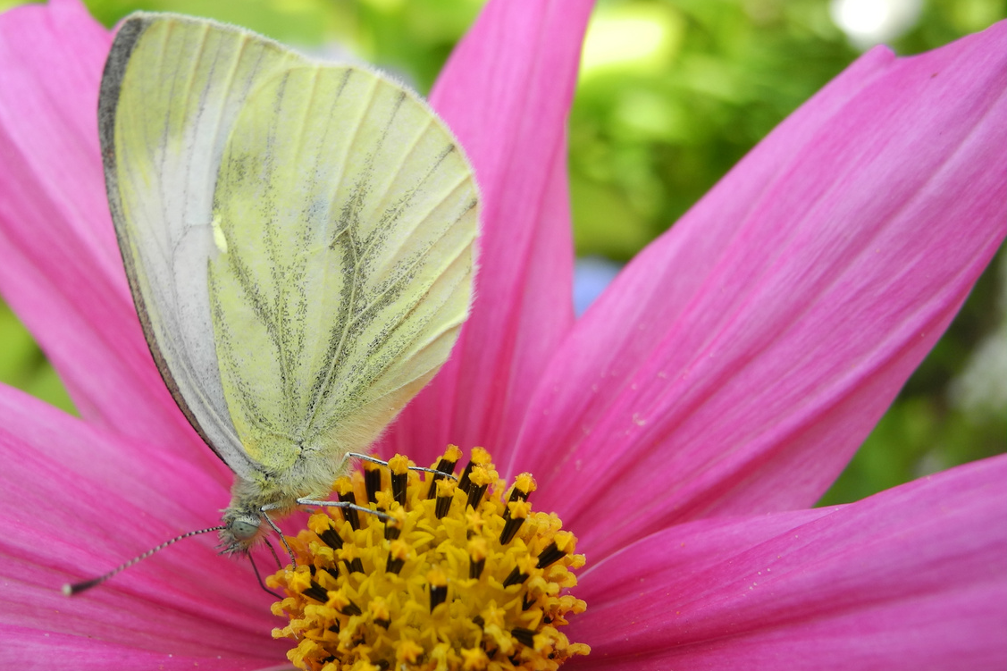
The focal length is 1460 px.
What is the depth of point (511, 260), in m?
0.08
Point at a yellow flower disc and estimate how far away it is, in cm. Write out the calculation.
Location: (431, 601)
Endpoints: (273, 634), (583, 557)
Span in pixels = √((583 − 273)² + (634 − 557)²) = 319 px
True span ≈ 1.5 cm
Distance from the camera = focal length × true span ÷ span in pixels = 1460 × 1.5 ÷ 319 = 6.9 cm
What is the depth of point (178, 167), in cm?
7.3
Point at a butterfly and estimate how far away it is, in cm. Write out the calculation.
Location: (283, 245)
Endpoints: (221, 23), (339, 471)
Span in pixels = √((339 − 221)² + (471 − 23)²) = 463 px
True span ≈ 2.4 cm
Distance from the camera = focal length × true span ÷ span in pixels = 1460 × 2.4 ÷ 463 = 7.6 cm
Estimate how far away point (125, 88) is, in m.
0.07
